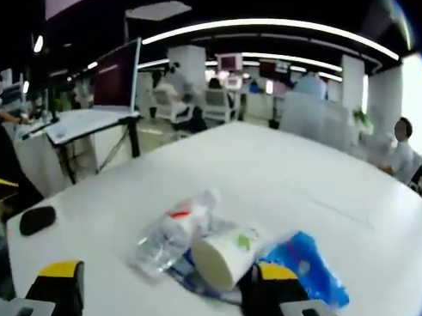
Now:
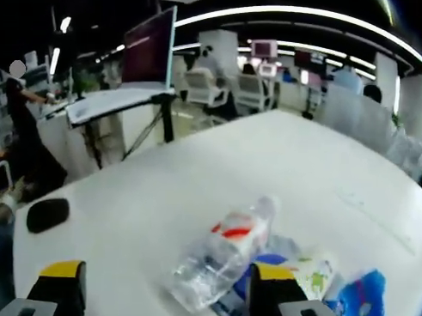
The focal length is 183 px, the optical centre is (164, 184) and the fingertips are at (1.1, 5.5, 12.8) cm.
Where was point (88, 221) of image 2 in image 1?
[72, 222]
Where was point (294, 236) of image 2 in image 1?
[236, 219]
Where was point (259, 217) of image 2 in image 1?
[198, 204]
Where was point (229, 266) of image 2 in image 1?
[174, 240]
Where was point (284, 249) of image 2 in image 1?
[225, 228]
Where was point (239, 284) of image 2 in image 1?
[189, 255]
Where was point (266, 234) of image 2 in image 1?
[206, 217]
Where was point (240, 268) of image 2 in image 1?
[185, 242]
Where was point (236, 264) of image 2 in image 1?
[182, 238]
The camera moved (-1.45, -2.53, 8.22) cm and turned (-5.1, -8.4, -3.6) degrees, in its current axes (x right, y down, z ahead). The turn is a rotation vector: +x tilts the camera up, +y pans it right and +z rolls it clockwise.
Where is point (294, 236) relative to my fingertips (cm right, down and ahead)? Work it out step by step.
Same point in image 1: (236, 219)
Lens distortion: too large to triangulate
Depth by eye ≈ 21.1 cm
Right of the camera ≈ 19.0 cm
Down from the camera ≈ 7.6 cm
From the fingertips = (right, down, depth) − fingertips = (19.0, 7.6, 21.1) − (1.1, 5.5, 12.8) = (17.9, 2.1, 8.3) cm
Between the fingers? no
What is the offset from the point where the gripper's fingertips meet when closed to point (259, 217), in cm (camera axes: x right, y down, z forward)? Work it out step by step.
Same point in image 1: (198, 204)
Lens distortion: too large to triangulate
Depth by eye ≈ 17.9 cm
Right of the camera ≈ 10.3 cm
Down from the camera ≈ 3.6 cm
From the fingertips = (right, down, depth) − fingertips = (10.3, 3.6, 17.9) − (1.1, 5.5, 12.8) = (9.2, -1.9, 5.1) cm
Between the fingers? no
